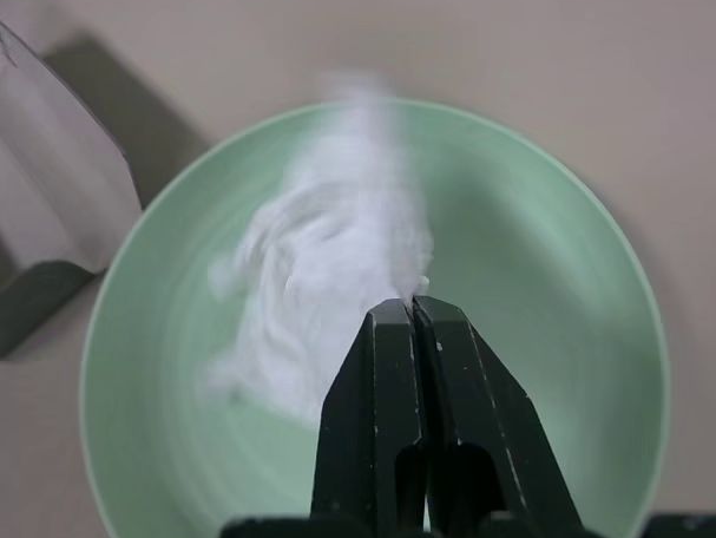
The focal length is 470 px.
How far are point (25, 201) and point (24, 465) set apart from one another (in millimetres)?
114

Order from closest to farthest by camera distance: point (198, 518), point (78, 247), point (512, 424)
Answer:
point (512, 424) < point (198, 518) < point (78, 247)

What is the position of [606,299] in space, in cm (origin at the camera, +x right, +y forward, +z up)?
(8.5, 15.8, -1.0)

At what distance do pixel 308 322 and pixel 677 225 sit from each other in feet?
0.464

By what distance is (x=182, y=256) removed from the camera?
0.577ft

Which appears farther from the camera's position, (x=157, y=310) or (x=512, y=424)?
(x=157, y=310)

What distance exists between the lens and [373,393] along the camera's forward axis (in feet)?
0.224

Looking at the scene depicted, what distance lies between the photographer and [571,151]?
189 millimetres

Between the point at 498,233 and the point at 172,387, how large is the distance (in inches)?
5.26

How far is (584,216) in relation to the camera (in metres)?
0.165

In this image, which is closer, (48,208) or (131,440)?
(131,440)

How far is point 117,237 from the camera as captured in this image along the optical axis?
0.632 ft

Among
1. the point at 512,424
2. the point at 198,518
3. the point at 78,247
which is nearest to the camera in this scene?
the point at 512,424

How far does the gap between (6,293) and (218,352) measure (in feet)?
0.266

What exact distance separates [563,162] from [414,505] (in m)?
0.164

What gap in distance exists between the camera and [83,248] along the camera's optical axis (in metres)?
0.193

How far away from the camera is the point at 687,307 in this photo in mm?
162

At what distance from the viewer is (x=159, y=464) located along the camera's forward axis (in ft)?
0.514

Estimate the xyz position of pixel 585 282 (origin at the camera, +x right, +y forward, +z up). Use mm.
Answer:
(80, 163, -5)

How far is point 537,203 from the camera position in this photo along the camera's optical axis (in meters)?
0.172

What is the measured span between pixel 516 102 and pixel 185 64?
0.157 metres

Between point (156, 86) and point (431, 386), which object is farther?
point (156, 86)

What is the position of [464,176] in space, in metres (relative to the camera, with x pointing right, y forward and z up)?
(0.041, 0.179, 0.036)
